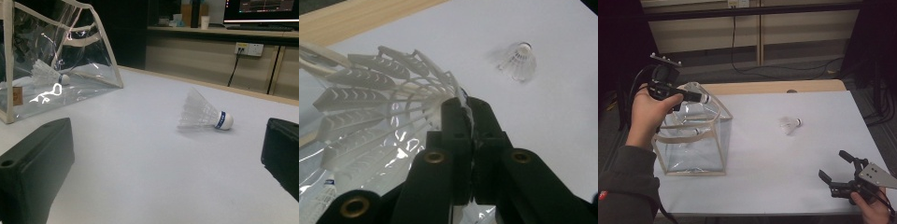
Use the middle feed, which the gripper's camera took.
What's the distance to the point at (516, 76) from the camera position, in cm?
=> about 45.2 centimeters
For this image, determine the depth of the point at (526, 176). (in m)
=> about 0.065 meters
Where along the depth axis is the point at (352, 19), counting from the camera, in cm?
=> about 44.9 centimeters
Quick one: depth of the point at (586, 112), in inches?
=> about 17.8 inches
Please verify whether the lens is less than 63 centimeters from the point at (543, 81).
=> yep
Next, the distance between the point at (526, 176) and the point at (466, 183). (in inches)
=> about 0.9 inches
